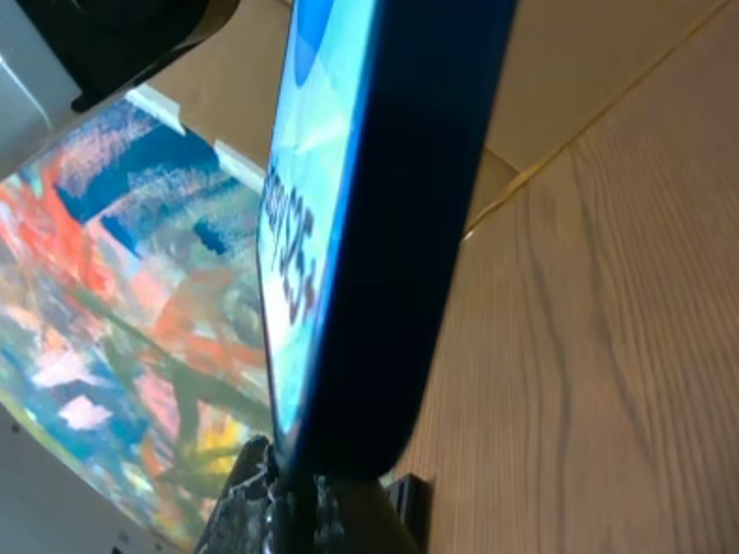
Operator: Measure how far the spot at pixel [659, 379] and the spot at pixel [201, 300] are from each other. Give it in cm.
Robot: It comes to 76.1 centimetres.
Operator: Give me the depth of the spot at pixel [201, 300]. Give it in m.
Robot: 1.007 metres, roughly.
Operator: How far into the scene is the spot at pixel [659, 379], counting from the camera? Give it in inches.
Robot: It's 15.9 inches away.
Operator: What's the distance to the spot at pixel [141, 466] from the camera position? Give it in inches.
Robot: Roughly 53.3 inches from the viewpoint.
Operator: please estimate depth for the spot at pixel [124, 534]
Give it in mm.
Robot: 334 millimetres or so.
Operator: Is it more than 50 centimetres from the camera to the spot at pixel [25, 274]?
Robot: yes
